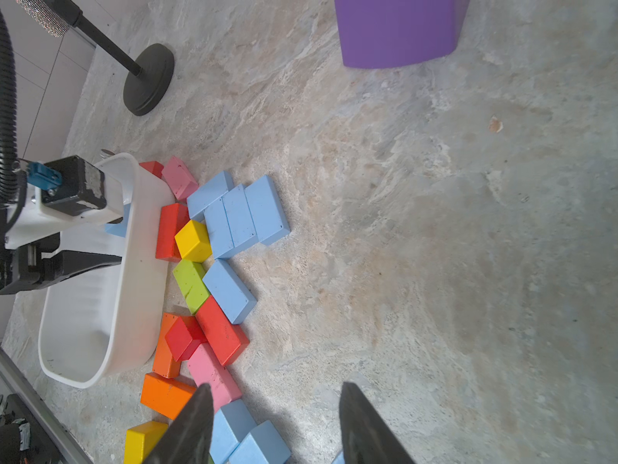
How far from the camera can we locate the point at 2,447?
1.000 feet

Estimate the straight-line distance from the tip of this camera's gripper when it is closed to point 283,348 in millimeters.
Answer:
145

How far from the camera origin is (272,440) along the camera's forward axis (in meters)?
0.20

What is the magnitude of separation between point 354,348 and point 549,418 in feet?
0.36

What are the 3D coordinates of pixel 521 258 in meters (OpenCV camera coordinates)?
(0.134, 0.016, 0.184)

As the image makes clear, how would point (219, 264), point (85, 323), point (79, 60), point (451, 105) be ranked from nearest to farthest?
1. point (451, 105)
2. point (219, 264)
3. point (85, 323)
4. point (79, 60)

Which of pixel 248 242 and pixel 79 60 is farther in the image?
pixel 79 60

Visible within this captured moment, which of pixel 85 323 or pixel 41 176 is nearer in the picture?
pixel 41 176

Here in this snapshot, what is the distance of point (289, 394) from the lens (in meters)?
0.22

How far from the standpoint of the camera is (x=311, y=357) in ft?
0.71

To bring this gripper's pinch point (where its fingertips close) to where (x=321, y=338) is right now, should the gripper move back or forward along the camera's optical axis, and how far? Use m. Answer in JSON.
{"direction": "forward", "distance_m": 0.127}

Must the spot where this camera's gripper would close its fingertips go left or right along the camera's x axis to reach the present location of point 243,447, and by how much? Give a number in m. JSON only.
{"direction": "left", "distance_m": 0.040}

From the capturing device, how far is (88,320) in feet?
1.07

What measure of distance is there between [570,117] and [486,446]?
200 millimetres

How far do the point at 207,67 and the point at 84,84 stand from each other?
1.446ft

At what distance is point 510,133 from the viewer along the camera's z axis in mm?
205

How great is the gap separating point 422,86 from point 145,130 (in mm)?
407

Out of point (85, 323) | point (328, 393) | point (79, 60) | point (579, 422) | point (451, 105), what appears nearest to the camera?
point (579, 422)

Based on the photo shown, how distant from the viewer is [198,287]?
10.54 inches

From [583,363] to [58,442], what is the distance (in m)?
0.58

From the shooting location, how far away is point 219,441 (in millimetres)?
200

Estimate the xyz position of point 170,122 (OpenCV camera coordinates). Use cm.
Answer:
(-21.5, -15.6, 38.5)

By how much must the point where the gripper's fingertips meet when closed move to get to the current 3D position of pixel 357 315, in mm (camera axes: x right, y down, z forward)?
(49, 8, 121)

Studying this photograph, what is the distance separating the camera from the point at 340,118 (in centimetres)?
26.4

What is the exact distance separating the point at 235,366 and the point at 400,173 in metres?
0.22

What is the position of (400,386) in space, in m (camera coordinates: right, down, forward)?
(0.064, 0.103, 0.189)

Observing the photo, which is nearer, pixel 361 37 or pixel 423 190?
pixel 423 190
